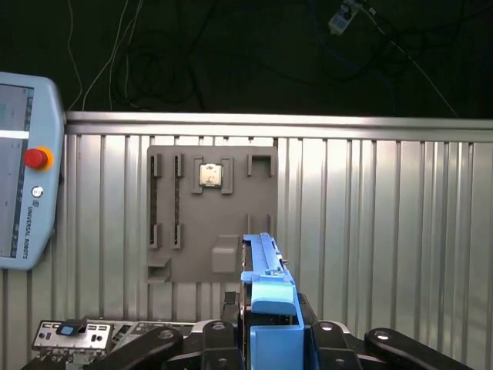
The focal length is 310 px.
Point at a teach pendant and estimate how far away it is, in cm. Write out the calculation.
Position in the image: (23, 186)
Edge pixels: (32, 75), (32, 267)
Span in the image = 267 − 75 = 192 px
True span ≈ 29.0 cm
Distance from the camera = focal length × true span / span in the image = 310 × 29.0 / 192 = 46.8 cm
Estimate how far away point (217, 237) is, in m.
0.48
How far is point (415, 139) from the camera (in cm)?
48.7
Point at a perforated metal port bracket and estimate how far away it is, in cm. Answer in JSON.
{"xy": [78, 336], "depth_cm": 36.2}
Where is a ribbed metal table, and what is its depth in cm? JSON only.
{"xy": [385, 232], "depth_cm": 49.1}
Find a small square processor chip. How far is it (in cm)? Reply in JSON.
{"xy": [212, 174], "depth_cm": 46.8}
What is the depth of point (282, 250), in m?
0.49
